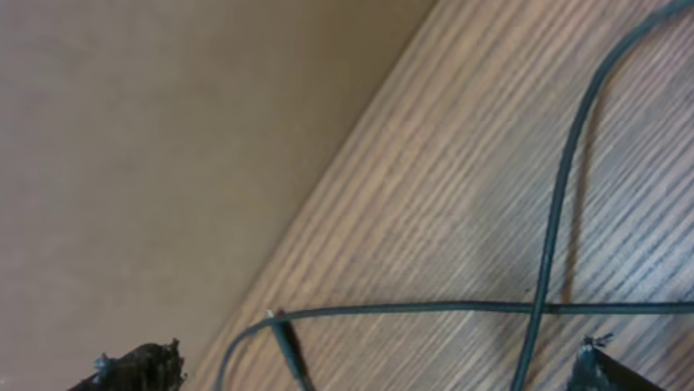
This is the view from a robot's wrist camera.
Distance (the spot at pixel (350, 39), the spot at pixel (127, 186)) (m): 0.12
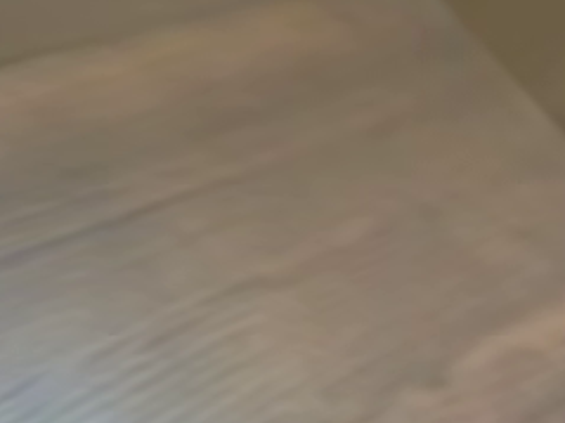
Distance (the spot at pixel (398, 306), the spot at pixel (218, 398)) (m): 0.15
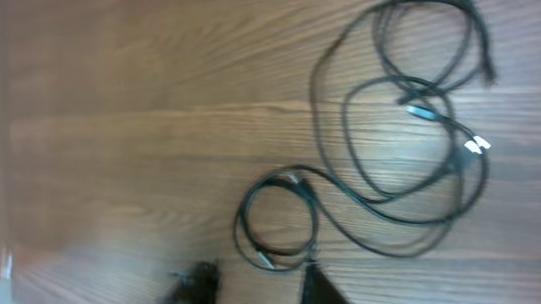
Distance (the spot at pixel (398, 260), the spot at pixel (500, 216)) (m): 0.11
